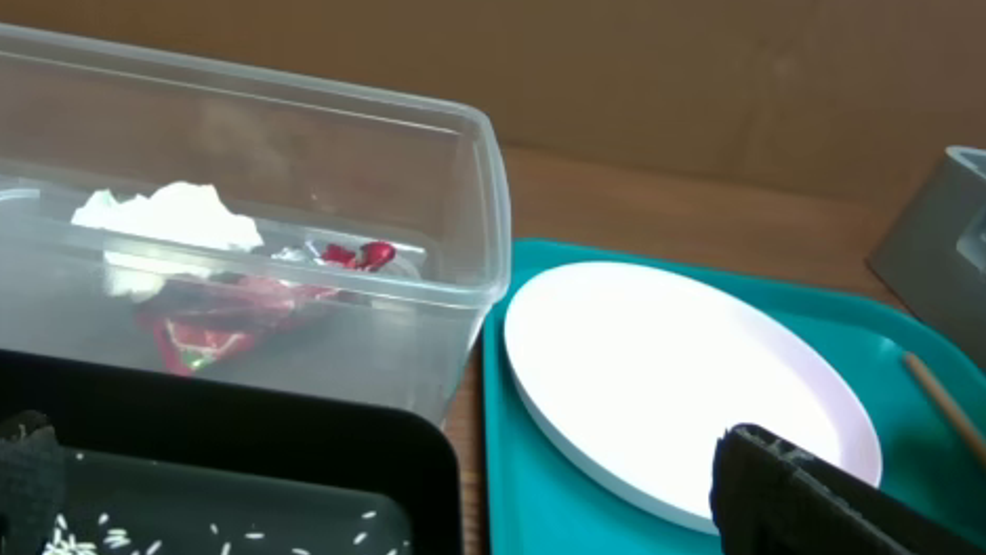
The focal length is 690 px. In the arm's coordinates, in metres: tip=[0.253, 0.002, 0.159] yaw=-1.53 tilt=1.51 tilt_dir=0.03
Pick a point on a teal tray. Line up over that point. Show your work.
Teal tray: pixel (572, 537)
Going straight down, the gripper lands: below the image
Offset right in the image ~ 0.105 m
Offset up in the image ~ 0.111 m
Image right, in the arm's axes = (cos(yaw), sin(yaw)) = (cos(-1.53), sin(-1.53)) = (0.041, -0.999)
Image up, in the arm's axes = (-sin(yaw), cos(yaw)) = (0.999, 0.041)
Move = offset right * image right + offset up * image up = 0.105 * (0.041, -0.999) + 0.111 * (0.999, 0.041) = (0.115, -0.100) m
New position = tip + move = (0.253, 0.002) + (0.115, -0.100) = (0.368, -0.098) m
Distance to move = sqrt(0.115**2 + (-0.100)**2) = 0.152 m
Lined up before the move (within 0.02 m)? 0.152 >= 0.02, so no
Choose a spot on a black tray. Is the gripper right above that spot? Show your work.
Black tray: pixel (200, 453)
Going straight down, the gripper lands: below the image
Offset right in the image ~ -0.050 m
Offset up in the image ~ 0.124 m
Image right, in the arm's axes = (cos(yaw), sin(yaw)) = (cos(-1.53), sin(-1.53)) = (0.041, -0.999)
Image up, in the arm's axes = (-sin(yaw), cos(yaw)) = (0.999, 0.041)
Move = offset right * image right + offset up * image up = -0.050 * (0.041, -0.999) + 0.124 * (0.999, 0.041) = (0.122, 0.055) m
New position = tip + move = (0.253, 0.002) + (0.122, 0.055) = (0.375, 0.057) m
Distance to move = sqrt(0.122**2 + 0.055**2) = 0.134 m
Lined up (within 0.02 m)? 0.134 >= 0.02, so no
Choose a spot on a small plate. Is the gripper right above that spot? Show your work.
Small plate: pixel (652, 362)
Going straight down, the gripper lands: below the image
Offset right in the image ~ 0.174 m
Offset up in the image ~ 0.220 m
Image right, in the arm's axes = (cos(yaw), sin(yaw)) = (cos(-1.53), sin(-1.53)) = (0.041, -0.999)
Image up, in the arm's axes = (-sin(yaw), cos(yaw)) = (0.999, 0.041)
Move = offset right * image right + offset up * image up = 0.174 * (0.041, -0.999) + 0.220 * (0.999, 0.041) = (0.227, -0.165) m
New position = tip + move = (0.253, 0.002) + (0.227, -0.165) = (0.480, -0.163) m
Distance to move = sqrt(0.227**2 + (-0.165)**2) = 0.281 m
Lined up (within 0.02 m)? 0.281 >= 0.02, so no
